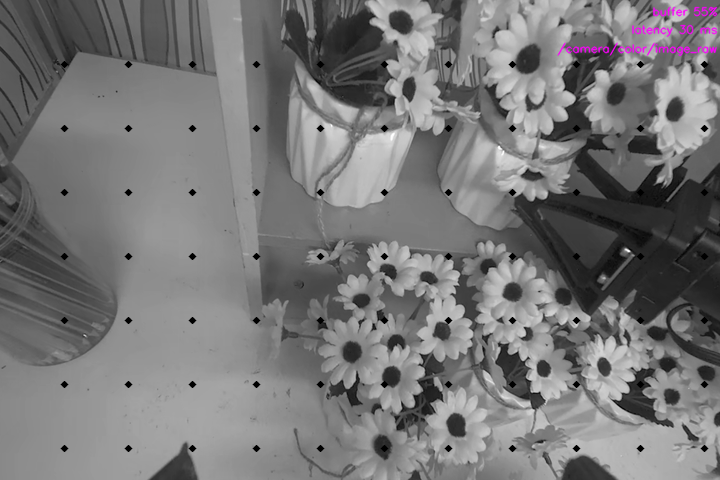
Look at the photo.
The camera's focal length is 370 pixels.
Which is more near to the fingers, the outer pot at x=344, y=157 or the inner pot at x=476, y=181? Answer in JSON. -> {"value": "outer pot"}
